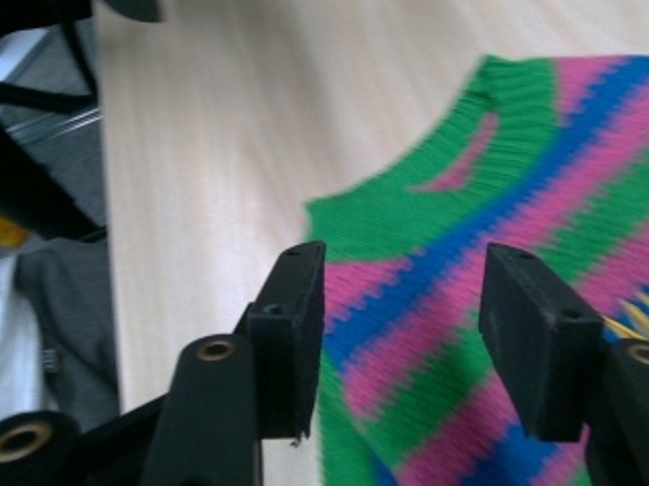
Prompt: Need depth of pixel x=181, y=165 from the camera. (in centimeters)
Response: 21.0 centimeters

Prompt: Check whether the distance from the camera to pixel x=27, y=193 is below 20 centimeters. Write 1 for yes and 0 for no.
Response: 0

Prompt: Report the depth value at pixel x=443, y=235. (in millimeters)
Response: 150 millimeters

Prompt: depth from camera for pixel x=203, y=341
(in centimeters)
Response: 7.0 centimeters

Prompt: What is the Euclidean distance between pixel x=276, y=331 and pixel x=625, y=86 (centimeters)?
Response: 15.2 centimeters

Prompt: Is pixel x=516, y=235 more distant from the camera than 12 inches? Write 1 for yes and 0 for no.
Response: 0

